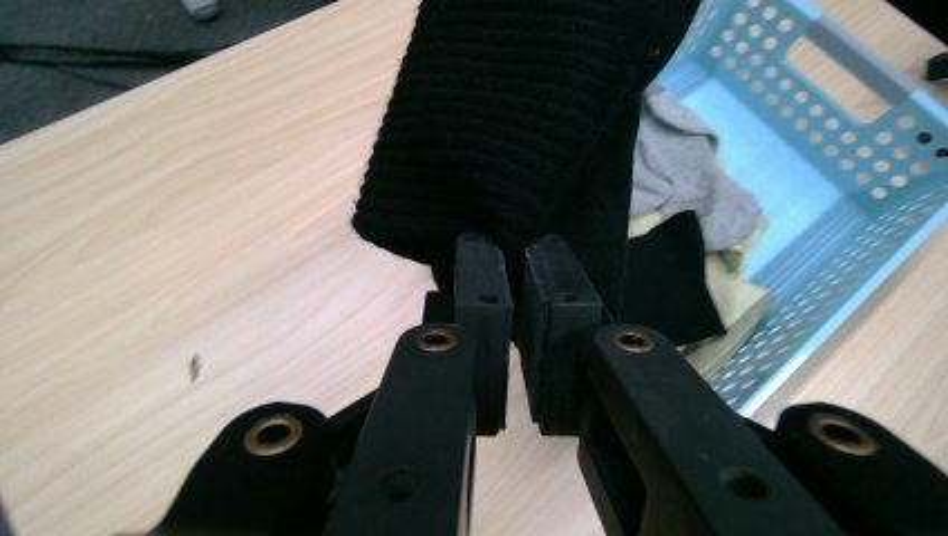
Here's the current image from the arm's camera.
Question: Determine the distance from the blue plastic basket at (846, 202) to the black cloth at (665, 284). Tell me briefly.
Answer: That's roughly 19.1 centimetres.

